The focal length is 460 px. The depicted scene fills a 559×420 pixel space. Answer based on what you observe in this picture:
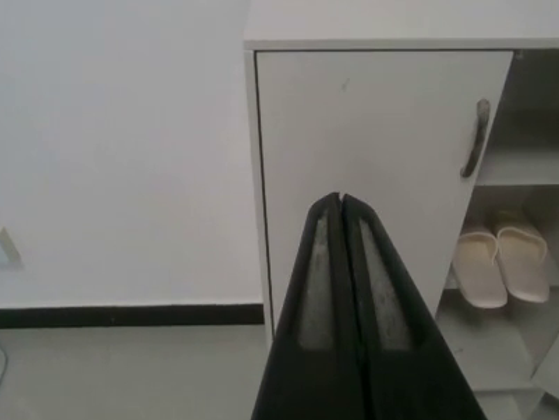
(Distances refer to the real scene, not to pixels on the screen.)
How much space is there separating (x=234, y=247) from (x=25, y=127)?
41.0cm

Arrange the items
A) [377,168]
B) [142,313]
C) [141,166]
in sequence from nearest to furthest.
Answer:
[377,168] → [141,166] → [142,313]

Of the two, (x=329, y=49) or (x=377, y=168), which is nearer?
(x=329, y=49)

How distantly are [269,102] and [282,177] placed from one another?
0.084m

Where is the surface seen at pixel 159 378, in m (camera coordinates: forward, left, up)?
(0.959, 0.252, -0.355)

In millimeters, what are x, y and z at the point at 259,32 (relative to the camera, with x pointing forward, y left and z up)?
(398, 16, 151)

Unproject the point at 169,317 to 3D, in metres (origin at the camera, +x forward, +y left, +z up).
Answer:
(1.035, 0.248, -0.242)

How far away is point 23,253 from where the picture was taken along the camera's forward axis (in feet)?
3.047

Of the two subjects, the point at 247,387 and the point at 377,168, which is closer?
the point at 377,168

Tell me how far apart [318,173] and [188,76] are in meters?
0.327

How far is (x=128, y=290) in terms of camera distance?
99.6 cm

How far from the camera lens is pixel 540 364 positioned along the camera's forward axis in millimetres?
738

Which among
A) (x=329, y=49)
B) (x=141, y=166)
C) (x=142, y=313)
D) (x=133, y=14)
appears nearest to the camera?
(x=329, y=49)

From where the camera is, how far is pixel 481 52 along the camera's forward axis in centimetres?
40.4

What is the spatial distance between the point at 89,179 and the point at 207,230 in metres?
0.224

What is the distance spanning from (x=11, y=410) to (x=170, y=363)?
316 mm

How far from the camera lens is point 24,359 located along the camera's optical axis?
100.7 cm

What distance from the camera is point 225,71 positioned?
0.695m

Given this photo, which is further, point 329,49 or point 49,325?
point 49,325

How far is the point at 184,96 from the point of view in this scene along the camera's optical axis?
28.33 inches

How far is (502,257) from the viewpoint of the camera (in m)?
0.724

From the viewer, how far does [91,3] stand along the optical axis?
643 millimetres

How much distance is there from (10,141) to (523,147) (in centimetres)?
79.9
